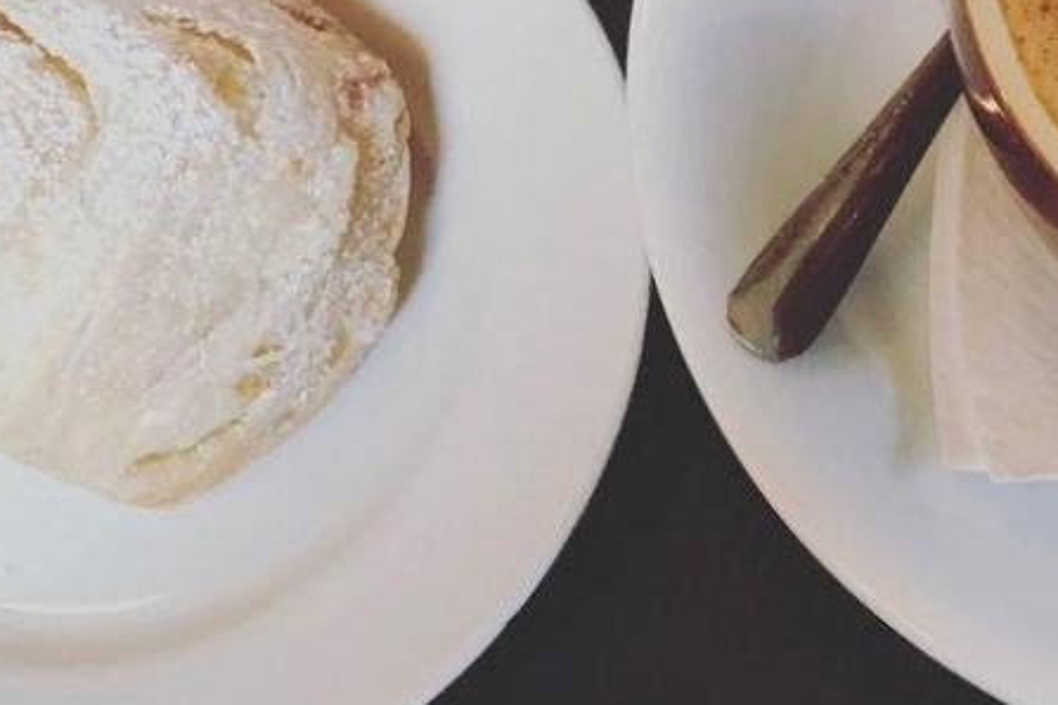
- estimated depth of the metal spoon @ x=841, y=218: 32 cm.
